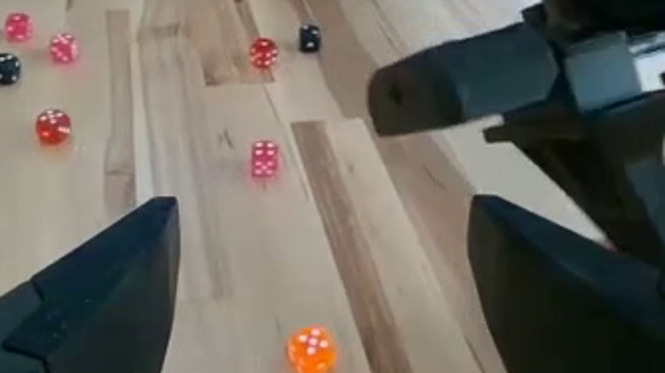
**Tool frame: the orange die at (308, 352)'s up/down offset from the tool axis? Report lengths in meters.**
Down 0.117 metres

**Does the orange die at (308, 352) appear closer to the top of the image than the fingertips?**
No

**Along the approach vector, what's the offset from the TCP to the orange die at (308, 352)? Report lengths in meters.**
0.100 metres

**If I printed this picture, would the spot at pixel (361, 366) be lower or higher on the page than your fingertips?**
Lower

